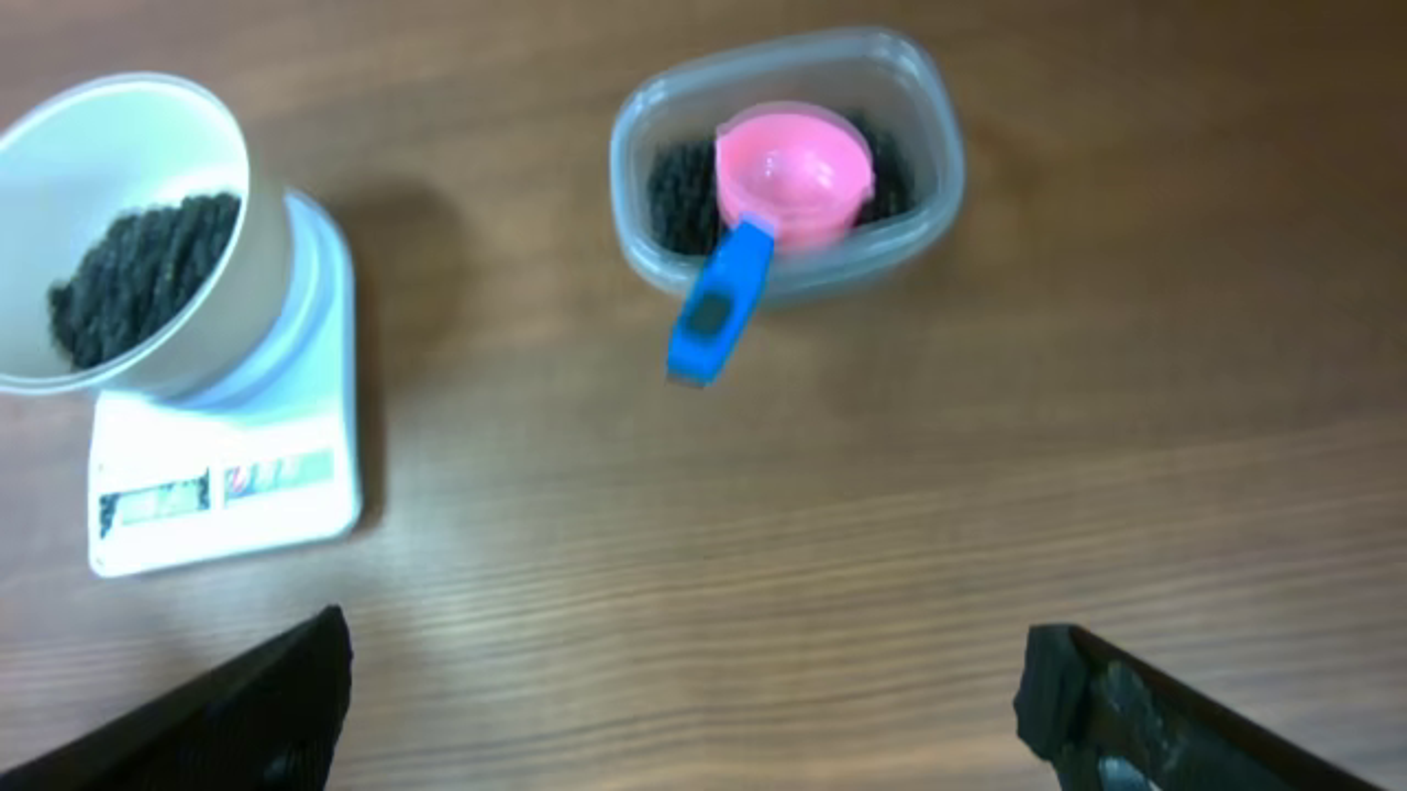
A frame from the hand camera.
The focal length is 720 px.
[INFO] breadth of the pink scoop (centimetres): 7
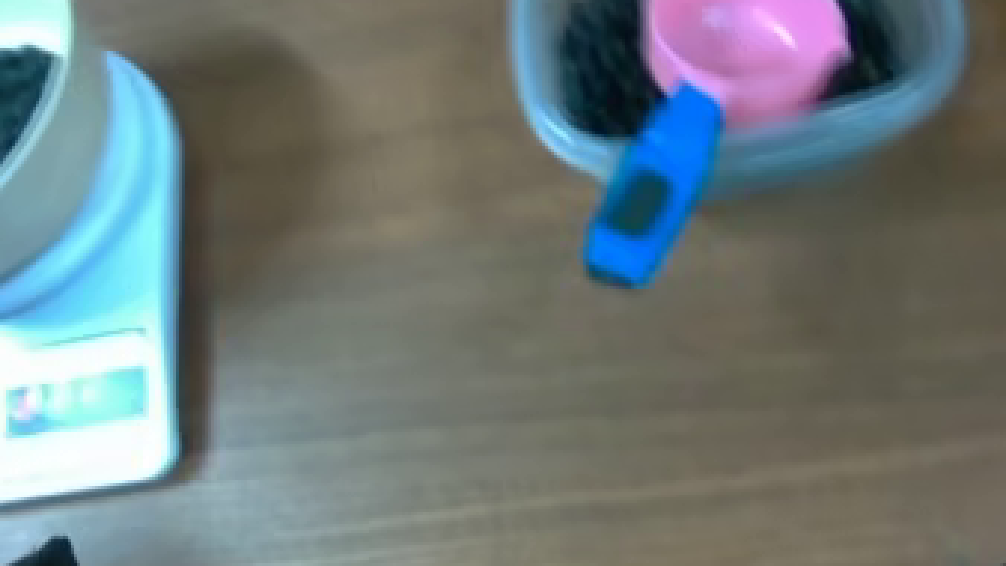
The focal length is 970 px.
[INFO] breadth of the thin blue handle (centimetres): 3
